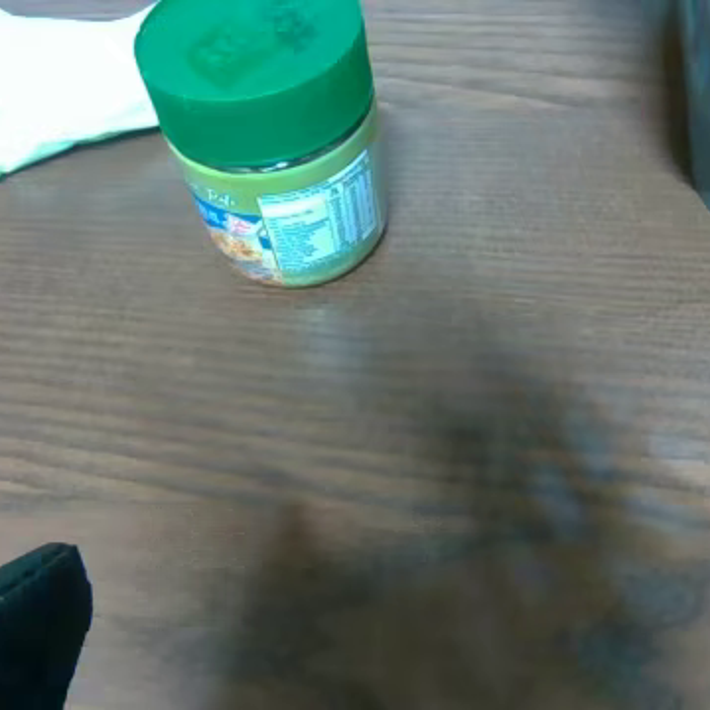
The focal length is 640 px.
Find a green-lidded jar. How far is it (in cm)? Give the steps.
Position in the image: (255, 66)
Edge pixels: (172, 148), (377, 131)
Apparent size = sqrt((377 - 172)**2 + (148 - 131)**2) = 206 px
Actual size ~ 6.2 cm
Distance from the camera = focal length * actual size / apparent size = 640 * 6.2 / 206 = 19.3 cm
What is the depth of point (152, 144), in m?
0.28
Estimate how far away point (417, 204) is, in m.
0.25
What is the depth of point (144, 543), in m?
0.19
